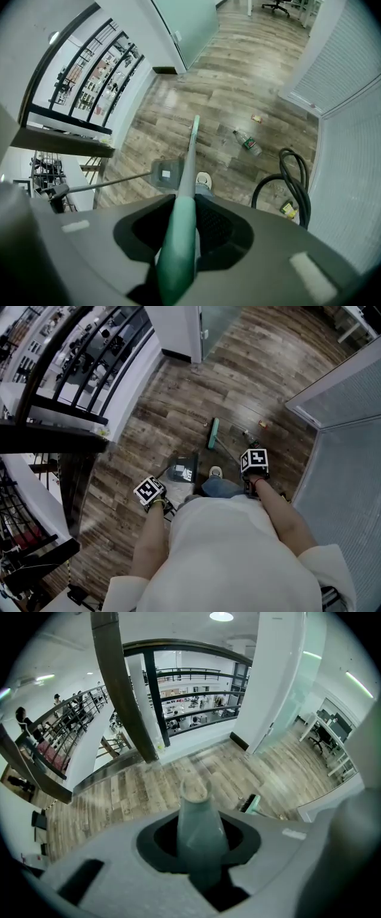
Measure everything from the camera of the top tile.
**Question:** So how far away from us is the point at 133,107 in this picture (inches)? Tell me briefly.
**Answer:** Depth: 38.5 inches.

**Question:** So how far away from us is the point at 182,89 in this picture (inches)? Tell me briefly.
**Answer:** Depth: 34.9 inches.

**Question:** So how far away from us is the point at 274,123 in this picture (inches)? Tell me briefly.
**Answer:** Depth: 25.4 inches.

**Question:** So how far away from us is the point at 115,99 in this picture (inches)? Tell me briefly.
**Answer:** Depth: 33.5 inches.

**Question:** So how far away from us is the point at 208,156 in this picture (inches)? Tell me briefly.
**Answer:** Depth: 30.2 inches.

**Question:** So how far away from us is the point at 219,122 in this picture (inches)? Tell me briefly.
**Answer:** Depth: 30.2 inches.

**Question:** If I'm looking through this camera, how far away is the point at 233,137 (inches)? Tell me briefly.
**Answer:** About 28.7 inches from the camera.

